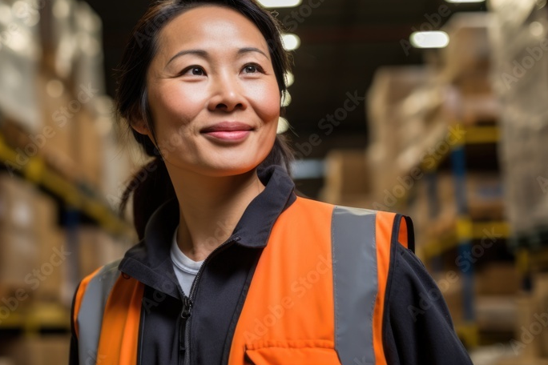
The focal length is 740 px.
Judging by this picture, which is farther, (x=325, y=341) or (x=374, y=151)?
(x=374, y=151)

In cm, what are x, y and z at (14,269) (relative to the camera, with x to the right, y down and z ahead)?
(-151, 51, 427)

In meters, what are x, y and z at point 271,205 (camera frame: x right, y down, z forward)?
(-0.01, 0.05, 1.75)

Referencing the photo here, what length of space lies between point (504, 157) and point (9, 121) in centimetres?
300

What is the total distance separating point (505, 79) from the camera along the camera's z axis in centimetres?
431

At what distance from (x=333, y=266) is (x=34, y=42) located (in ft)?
12.6

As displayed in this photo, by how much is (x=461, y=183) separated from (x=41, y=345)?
328 centimetres

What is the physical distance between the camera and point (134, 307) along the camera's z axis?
1.75 meters

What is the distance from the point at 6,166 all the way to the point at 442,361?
3778mm

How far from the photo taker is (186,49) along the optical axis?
1726 mm

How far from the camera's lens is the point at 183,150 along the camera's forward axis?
169 cm

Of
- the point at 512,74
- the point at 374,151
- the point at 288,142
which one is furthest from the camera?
the point at 374,151

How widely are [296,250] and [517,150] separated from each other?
116 inches

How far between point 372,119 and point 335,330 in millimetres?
7567

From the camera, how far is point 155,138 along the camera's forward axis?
1.87m

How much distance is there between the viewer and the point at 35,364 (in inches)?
184

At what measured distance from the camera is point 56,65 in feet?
17.5

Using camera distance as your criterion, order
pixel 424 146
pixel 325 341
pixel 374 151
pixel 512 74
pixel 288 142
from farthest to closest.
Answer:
pixel 374 151 > pixel 424 146 > pixel 512 74 > pixel 288 142 > pixel 325 341

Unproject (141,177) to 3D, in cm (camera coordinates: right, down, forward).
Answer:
(-38, -1, 213)

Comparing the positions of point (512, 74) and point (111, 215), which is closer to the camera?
point (512, 74)

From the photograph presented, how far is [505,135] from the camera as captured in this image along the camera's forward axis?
14.9ft

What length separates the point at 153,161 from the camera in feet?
6.84
